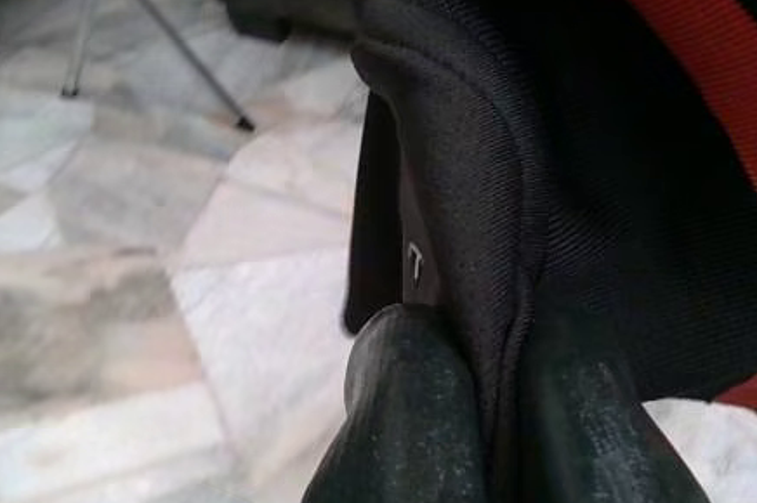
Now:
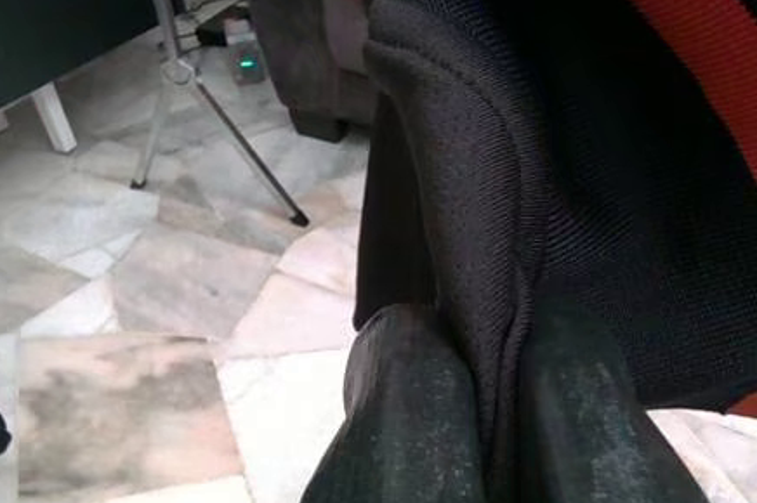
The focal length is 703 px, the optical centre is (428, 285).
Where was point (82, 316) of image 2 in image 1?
[23, 232]
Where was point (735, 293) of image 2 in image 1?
on the gripper
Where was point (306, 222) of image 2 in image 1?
[252, 128]
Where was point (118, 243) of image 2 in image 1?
[54, 156]
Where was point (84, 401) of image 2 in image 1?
[34, 317]
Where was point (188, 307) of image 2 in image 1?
[134, 219]
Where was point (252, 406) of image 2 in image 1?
[209, 314]
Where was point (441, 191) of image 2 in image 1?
on the gripper
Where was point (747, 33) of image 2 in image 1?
on the gripper
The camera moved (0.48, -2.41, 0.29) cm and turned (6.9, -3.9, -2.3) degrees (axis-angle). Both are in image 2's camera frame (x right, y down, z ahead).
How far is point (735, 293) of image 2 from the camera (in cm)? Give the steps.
Match in image 1: it moves with the camera, so can't triangulate
Depth ≈ 9.7 cm
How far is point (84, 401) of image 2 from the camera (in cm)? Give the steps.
Match in image 1: (34, 317)
Lens distortion: small
Without the rotation = (34, 317) rotated by (-6.9, 3.9, 2.3) degrees = (88, 385)
Disparity in y = 385 − 401 = -16 px
Pixels from centre = 385 − 285 = 100 px
Depth = (focal length × move down − pixels from centre × move ahead) ÷ disparity = (703 × (-2.41) − 100 × 0.29) ÷ (-16) = (-1694.23 − 29) ÷ (-16) = -1723.23 ÷ (-16) = 107.7 cm
